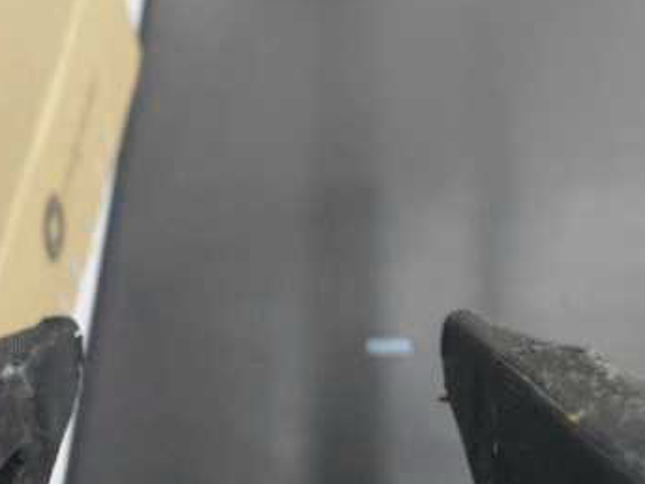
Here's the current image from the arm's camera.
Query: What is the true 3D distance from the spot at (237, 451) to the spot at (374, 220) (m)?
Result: Straight line: 0.151 m.
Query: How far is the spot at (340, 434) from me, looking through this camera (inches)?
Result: Approximately 20.1 in.
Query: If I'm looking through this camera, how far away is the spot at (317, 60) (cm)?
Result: About 69.2 cm from the camera.
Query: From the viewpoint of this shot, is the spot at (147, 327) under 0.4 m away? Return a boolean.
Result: false
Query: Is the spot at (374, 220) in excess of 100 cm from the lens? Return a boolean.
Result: false
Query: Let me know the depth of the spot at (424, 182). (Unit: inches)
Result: Roughly 24.4 in from the viewpoint.
